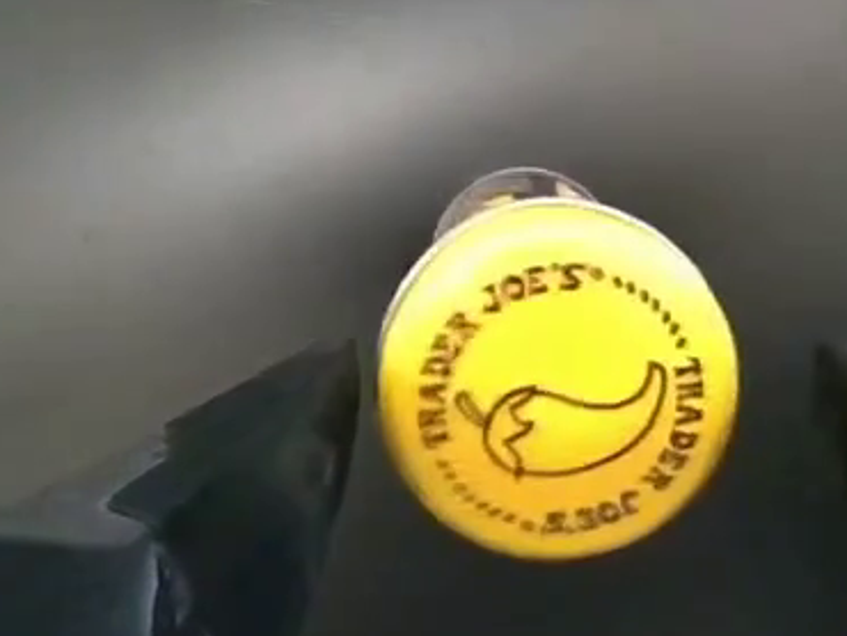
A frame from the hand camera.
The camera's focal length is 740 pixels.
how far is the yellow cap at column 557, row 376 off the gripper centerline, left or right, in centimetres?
0.6 cm left.

